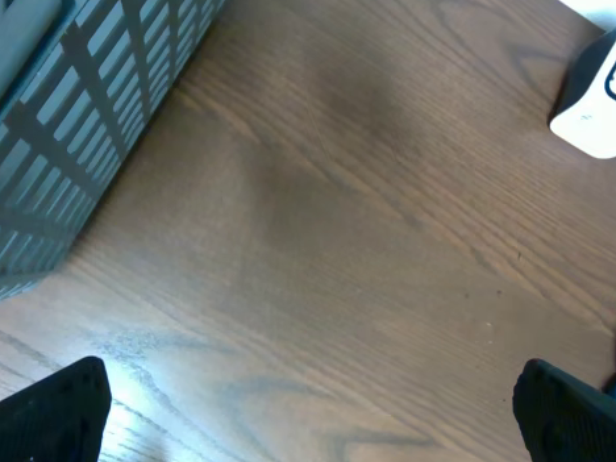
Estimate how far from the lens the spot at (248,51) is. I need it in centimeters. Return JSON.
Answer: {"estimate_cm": 42.6}
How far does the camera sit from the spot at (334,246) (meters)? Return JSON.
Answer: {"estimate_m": 0.418}
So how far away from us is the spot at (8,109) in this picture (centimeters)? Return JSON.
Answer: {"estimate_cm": 14.8}
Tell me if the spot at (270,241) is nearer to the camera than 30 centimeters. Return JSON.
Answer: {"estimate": false}
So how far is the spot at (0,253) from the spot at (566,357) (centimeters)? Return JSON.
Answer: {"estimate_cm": 51.1}
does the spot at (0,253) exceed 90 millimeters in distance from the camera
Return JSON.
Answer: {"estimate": true}
